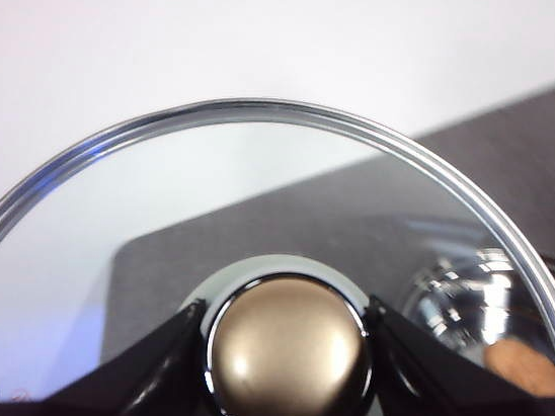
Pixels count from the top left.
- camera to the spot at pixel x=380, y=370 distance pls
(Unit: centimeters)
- ~11.3 cm.
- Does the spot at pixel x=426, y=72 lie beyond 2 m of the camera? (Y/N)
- N.
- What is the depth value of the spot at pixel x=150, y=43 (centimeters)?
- ~66.9 cm.
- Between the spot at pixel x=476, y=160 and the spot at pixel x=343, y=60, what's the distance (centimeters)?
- ~30.9 cm.
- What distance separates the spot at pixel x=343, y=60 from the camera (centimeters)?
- ~73.3 cm.
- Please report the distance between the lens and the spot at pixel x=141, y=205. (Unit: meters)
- ~0.757 m.
